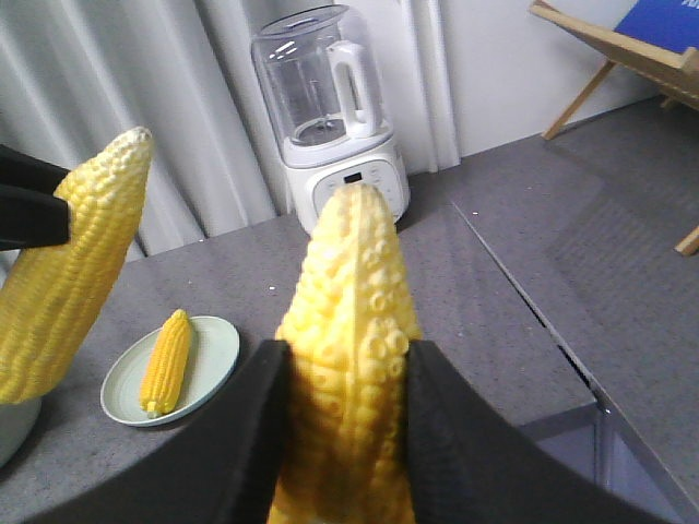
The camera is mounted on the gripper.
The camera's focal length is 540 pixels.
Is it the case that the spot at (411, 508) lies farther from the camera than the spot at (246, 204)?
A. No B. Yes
A. No

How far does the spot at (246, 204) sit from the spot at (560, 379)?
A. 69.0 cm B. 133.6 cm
A. 69.0 cm

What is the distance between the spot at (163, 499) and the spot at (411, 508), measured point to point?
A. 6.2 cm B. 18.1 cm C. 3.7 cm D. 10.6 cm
A. 6.2 cm

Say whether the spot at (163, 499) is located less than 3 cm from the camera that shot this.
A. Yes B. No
B. No

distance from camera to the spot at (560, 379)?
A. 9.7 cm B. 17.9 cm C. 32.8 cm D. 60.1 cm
D. 60.1 cm

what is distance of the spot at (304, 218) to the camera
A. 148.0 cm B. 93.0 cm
B. 93.0 cm

